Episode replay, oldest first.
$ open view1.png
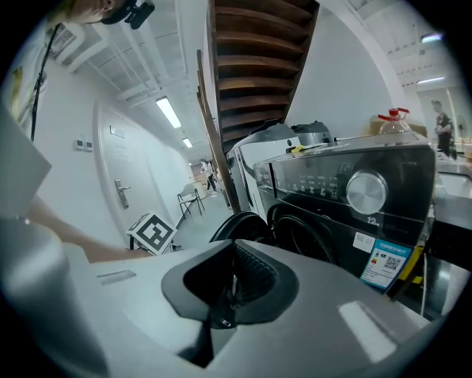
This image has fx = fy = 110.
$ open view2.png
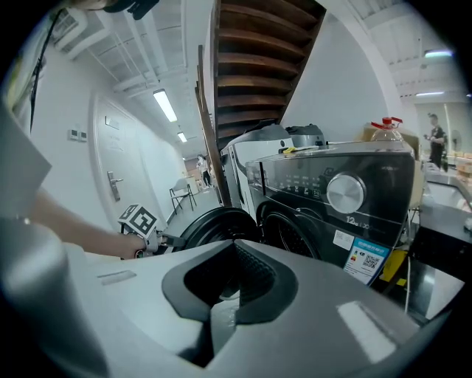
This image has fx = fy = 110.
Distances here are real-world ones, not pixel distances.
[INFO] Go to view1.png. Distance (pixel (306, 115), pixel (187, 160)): 3.78 m.
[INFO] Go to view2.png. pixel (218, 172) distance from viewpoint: 1.81 m.
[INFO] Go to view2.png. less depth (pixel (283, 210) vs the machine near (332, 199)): The machine near (332, 199).
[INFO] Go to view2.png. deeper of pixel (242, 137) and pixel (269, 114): Pixel (269, 114).
